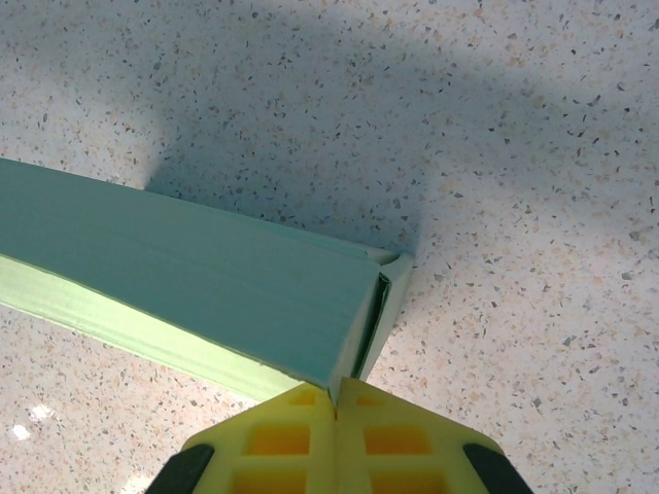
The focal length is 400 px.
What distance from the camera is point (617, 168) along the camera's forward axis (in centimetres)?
16.8

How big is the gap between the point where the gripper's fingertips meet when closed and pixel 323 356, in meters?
0.02

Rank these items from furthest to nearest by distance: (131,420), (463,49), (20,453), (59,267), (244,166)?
(20,453) → (131,420) → (244,166) → (463,49) → (59,267)

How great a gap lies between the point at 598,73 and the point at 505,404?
5.94 inches

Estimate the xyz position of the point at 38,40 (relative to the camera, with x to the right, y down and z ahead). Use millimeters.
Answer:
(-179, -129, 244)

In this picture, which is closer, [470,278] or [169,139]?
[470,278]

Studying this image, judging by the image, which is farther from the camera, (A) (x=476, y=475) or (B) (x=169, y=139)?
(B) (x=169, y=139)

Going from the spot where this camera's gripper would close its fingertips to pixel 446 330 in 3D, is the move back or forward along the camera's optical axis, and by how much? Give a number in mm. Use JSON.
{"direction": "forward", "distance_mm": 99}

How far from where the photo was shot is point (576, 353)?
0.581 ft

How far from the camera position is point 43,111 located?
247 millimetres

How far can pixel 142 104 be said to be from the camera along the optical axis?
0.746ft

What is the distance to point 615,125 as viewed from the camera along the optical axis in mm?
167

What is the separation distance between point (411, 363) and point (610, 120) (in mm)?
138

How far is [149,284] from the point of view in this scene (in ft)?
0.30

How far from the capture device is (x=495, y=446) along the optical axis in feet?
0.21

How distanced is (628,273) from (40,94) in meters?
0.33

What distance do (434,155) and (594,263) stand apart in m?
0.08

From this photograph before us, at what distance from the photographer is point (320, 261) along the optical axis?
0.325 feet

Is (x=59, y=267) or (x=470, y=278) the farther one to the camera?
(x=470, y=278)

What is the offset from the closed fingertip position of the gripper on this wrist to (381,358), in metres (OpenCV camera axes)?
(0.024, 0.019, 0.108)

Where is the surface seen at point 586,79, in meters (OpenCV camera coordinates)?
(0.108, -0.072, 0.168)

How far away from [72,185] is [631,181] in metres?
0.21

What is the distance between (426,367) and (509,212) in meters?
0.08

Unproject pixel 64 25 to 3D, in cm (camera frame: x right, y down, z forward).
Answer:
(-15.9, -13.5, 23.8)

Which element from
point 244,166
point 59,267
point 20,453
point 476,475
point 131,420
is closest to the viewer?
point 476,475

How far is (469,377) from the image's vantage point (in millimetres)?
190

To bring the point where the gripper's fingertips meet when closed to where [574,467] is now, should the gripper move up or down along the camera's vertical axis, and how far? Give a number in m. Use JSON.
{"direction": "down", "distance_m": 0.064}
